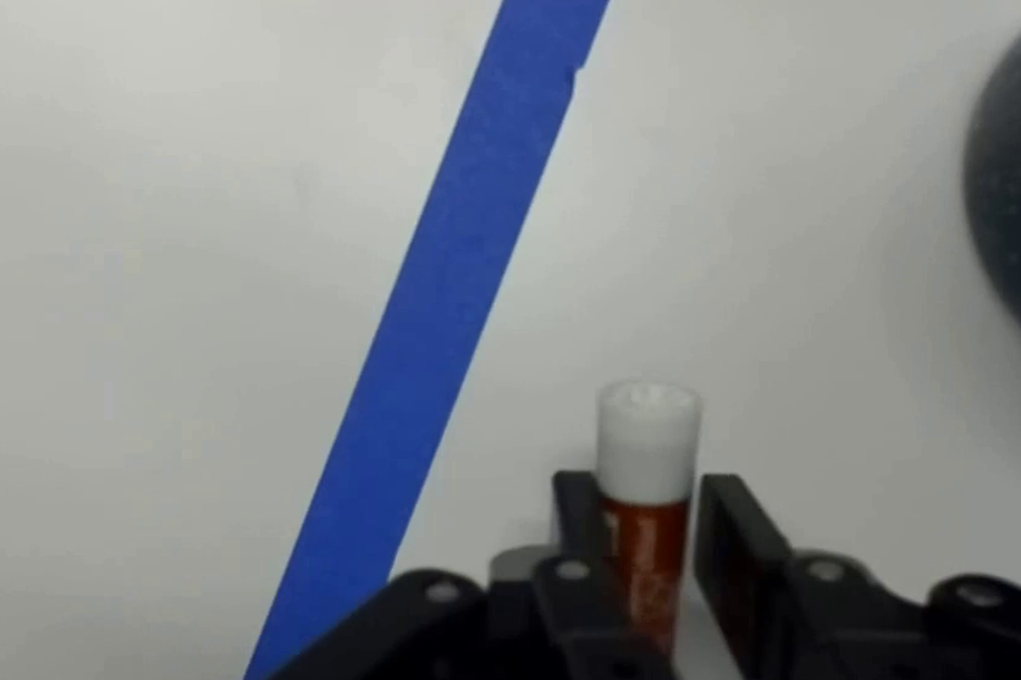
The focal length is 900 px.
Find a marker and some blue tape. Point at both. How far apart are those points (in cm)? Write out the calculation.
Marker: pixel (651, 413), depth ≈ 15.6 cm
Blue tape: pixel (434, 275), depth ≈ 21.1 cm
Gap in the image plane ≈ 5.3 cm
Depth gap = 21.1 - 15.6 = 5.5 cm
Total distance = √(gap in the image plane² + depth gap²) = √(5.3² + 5.5²) = 7.6 cm
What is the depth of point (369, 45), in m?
0.212
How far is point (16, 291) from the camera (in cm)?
21.7
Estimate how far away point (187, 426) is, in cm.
21.4
